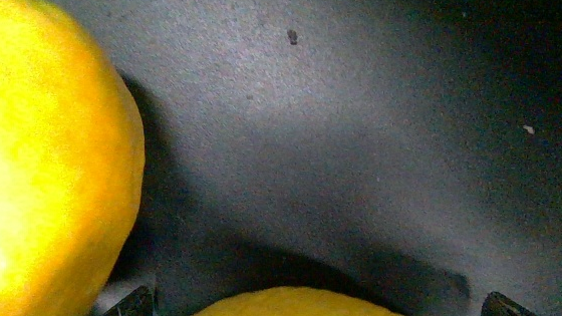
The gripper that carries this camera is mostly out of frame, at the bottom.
Operator: Tell me the gap between the fingertips and the yellow fruit at (54, 146). A rough figure will do. Spell it out.
Robot: seven centimetres
